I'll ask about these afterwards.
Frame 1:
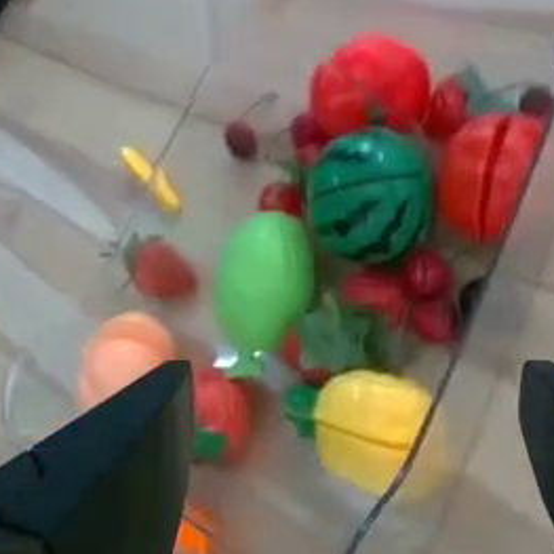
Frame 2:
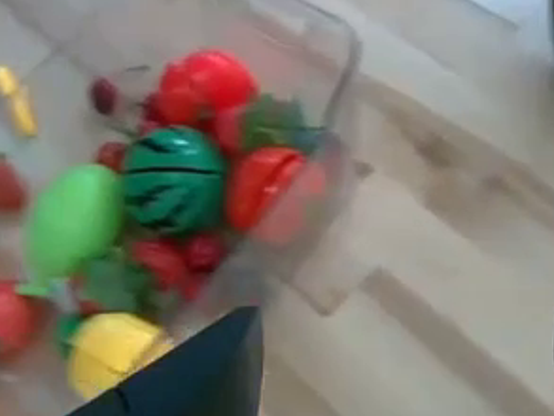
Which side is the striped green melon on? Left.
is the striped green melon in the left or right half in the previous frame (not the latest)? Right.
